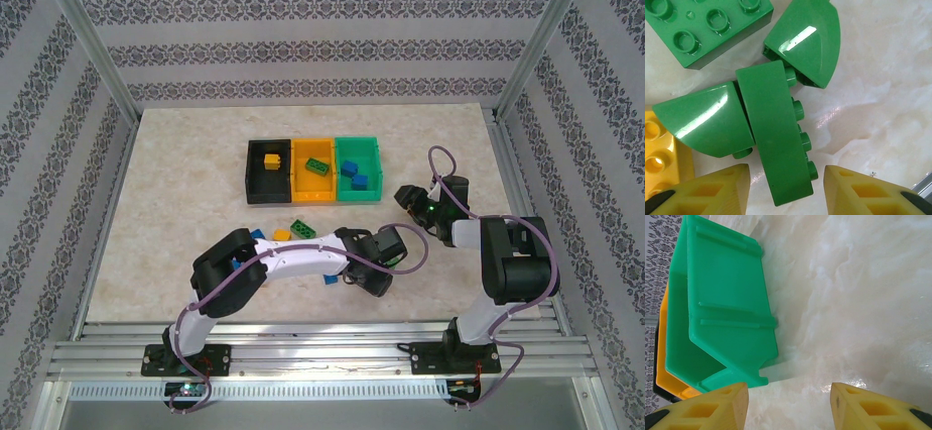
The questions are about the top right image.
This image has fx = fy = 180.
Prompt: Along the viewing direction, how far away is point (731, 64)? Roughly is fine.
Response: Approx. 10 centimetres

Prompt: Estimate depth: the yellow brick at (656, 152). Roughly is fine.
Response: Approx. 8 centimetres

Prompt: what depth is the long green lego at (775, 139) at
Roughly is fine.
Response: Approx. 7 centimetres

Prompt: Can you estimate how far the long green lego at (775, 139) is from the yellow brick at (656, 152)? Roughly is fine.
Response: Approx. 5 centimetres

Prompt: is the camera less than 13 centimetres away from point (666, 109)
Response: Yes

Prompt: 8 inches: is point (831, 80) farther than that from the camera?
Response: No

